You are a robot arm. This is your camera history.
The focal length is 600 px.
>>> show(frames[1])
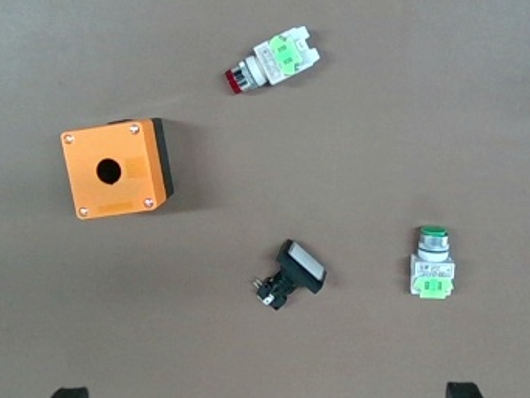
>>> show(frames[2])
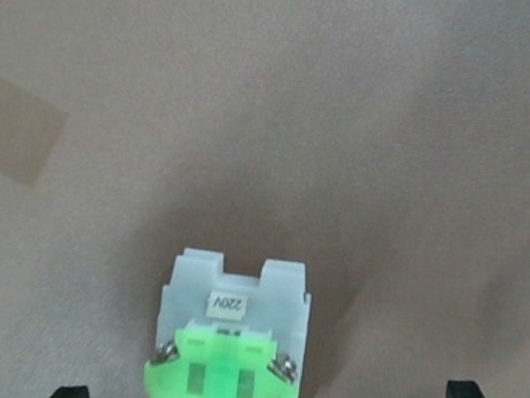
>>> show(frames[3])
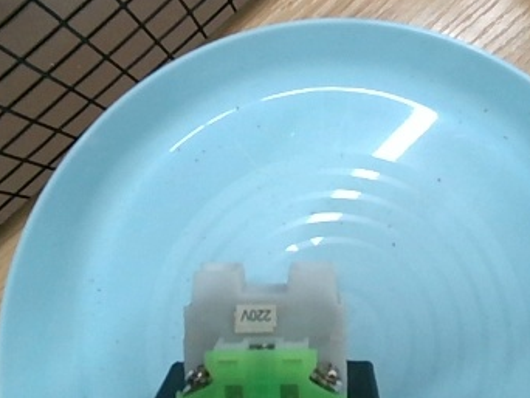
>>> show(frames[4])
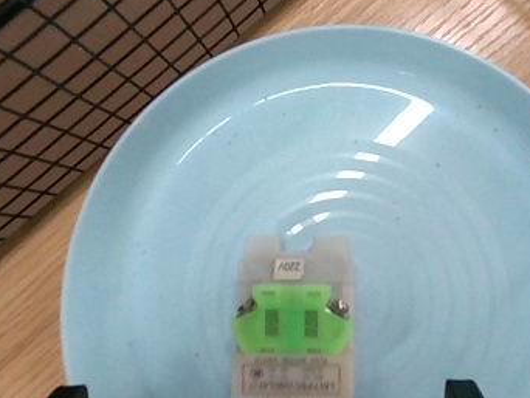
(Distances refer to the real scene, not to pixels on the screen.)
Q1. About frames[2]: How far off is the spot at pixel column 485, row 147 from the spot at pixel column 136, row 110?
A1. 4 in

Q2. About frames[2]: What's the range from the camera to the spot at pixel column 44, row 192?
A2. 7 in

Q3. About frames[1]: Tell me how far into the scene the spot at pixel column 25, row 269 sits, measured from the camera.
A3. 24 in

